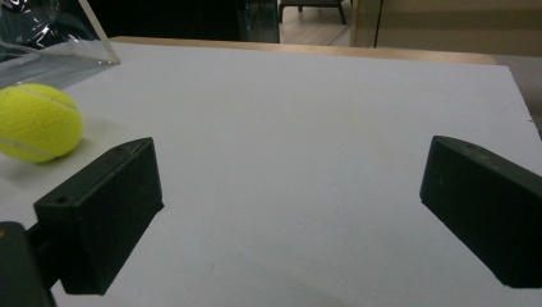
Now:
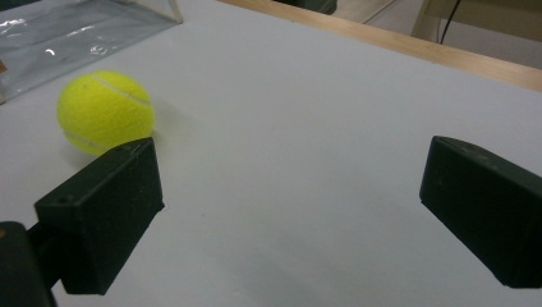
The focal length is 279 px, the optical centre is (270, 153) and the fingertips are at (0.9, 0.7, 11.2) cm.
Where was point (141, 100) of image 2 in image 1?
[65, 104]
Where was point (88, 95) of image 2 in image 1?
[11, 99]
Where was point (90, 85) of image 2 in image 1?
[12, 91]
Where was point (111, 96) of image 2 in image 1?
[33, 99]
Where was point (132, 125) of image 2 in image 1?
[57, 124]
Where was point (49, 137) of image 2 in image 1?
out of view
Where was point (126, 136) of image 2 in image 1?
[52, 134]
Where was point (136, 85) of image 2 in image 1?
[60, 93]
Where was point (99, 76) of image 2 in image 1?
[21, 85]
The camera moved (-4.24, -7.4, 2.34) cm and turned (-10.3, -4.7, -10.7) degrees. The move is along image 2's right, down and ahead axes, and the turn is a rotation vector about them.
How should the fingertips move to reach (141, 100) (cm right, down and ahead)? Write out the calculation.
Match in image 1: (65, 104)
Lens distortion: small
With the camera's turn undone = (65, 104) rotated by (10.3, 4.7, 10.7) degrees = (104, 18)
Disparity in y = 18 - 100 = -82 px
Pixels from centre = 18 - 153 = -135 px
Depth = (focal length · move down - pixels from centre · move ahead) / disparity = (279 · (-7.4) - (-135) · 2.34) / (-82) = (-2064.6 - (-315.9)) / (-82) = -1748.7 / (-82) = 21.3 cm
Right of the camera = (x - centre x) · depth / focal length = (141 - 270) · 21.3 / 279 = -9.8 cm
Down from the camera = (y - centre y) · depth / focal length = (100 - 153) · 21.3 / 279 = -4.0 cm
Offset = (right, down, depth) - fingertips = (-9.8, -4.0, 21.3) - (0.9, 0.7, 11.2) = (-10.7, -4.7, 10.1) cm
If I closed now, would that point be between the fingertips? no
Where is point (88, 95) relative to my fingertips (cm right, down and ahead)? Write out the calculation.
Match in image 1: (11, 99)
Lens distortion: small
With the camera's turn undone = (11, 99) rotated by (10.3, 4.7, 10.7) degrees = (54, 4)
Disparity in y = 4 - 95 = -91 px
Pixels from centre = 4 - 153 = -149 px
Depth = (focal length · move down - pixels from centre · move ahead) / disparity = (279 · (-7.4) - (-149) · 2.34) / (-91) = (-2064.6 - (-348.66)) / (-91) = -1715.94 / (-91) = 18.9 cm
Right of the camera = (x - centre x) · depth / focal length = (88 - 270) · 18.9 / 279 = -12.3 cm
Down from the camera = (y - centre y) · depth / focal length = (95 - 153) · 18.9 / 279 = -3.9 cm
Offset = (right, down, depth) - fingertips = (-12.3, -3.9, 18.9) - (0.9, 0.7, 11.2) = (-13.2, -4.6, 7.7) cm
If I closed now, would that point be between the fingertips? no
